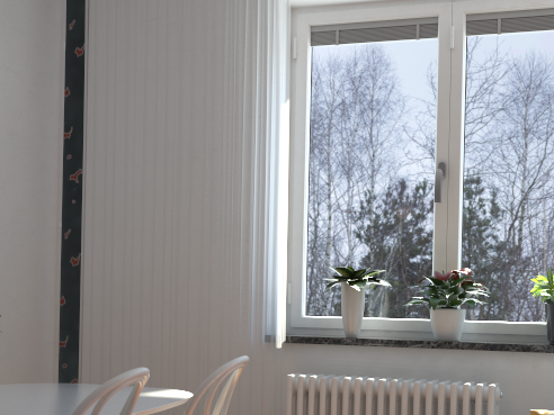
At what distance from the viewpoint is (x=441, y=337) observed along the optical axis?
4.14 metres

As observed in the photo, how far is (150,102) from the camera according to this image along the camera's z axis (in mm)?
4621

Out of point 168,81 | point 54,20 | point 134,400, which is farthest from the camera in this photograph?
point 54,20

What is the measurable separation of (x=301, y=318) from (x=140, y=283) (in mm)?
752

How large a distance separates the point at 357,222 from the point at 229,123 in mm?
729

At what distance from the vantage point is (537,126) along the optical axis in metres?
4.30

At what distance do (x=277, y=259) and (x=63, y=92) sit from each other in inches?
55.1

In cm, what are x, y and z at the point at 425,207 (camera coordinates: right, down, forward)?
(66, 0, 445)

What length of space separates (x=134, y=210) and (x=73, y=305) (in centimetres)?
59

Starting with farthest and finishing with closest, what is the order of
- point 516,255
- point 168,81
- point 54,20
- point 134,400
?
point 54,20 → point 168,81 → point 516,255 → point 134,400

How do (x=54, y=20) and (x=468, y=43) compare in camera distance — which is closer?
(x=468, y=43)

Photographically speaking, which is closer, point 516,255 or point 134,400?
point 134,400

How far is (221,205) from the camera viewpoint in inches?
176

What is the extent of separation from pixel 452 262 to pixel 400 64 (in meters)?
0.93

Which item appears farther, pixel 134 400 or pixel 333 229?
pixel 333 229

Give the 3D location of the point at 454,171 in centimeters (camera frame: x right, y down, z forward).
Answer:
(78, -16, 438)

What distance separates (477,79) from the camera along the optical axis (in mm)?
4421

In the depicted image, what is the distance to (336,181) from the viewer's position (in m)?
4.62

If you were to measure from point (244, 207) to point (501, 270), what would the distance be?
1.15 metres

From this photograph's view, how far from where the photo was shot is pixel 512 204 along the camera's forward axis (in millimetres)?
4311

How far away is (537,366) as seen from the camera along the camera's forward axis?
3.96 metres

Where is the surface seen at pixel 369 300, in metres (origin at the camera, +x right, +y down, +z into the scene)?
(0.42, 0.42, 4.50)

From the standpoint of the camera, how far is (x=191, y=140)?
452 centimetres
